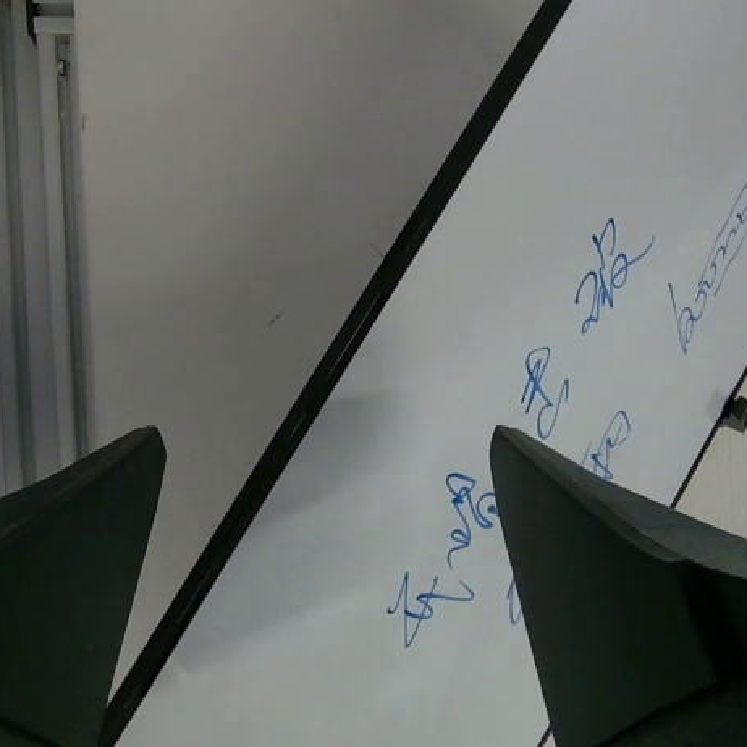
Operator: how far left or right do the fingers have to go to be in line with the small black clip seen at (736, 419)
Robot: 252 mm to the right.
Operator: What is the projected distance from the fingertips to the small black clip seen at (736, 419) along the approach direction?
Robot: 141 mm.
